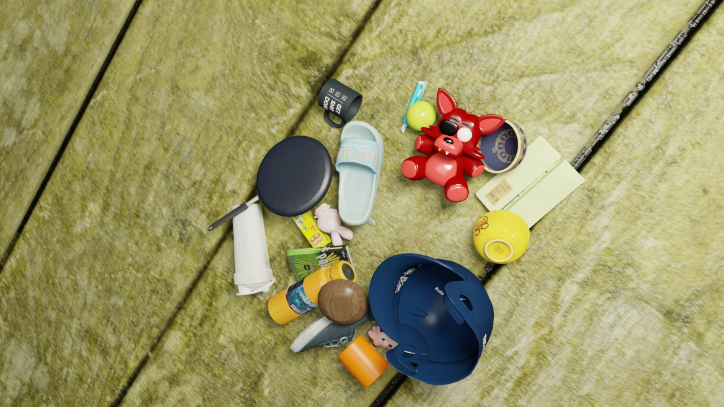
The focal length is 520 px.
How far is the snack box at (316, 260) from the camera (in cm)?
124.4
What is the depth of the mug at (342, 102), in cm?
120.3
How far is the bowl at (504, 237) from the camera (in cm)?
108.4
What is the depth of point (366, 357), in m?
1.191
